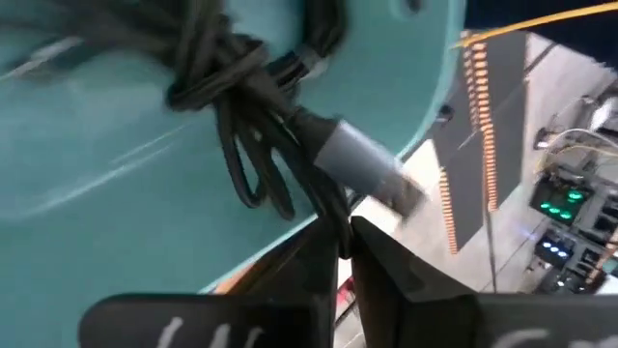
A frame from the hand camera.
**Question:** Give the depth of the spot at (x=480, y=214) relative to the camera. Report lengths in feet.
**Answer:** 9.5 ft

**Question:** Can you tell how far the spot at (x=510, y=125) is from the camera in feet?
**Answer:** 7.9 ft

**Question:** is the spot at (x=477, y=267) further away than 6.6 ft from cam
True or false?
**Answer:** True

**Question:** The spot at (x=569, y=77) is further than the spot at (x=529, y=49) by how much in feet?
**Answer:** 2.0 ft

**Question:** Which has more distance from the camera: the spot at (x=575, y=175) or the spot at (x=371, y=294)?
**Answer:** The spot at (x=575, y=175)

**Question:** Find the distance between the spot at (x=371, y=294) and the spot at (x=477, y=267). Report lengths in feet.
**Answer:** 13.9 ft

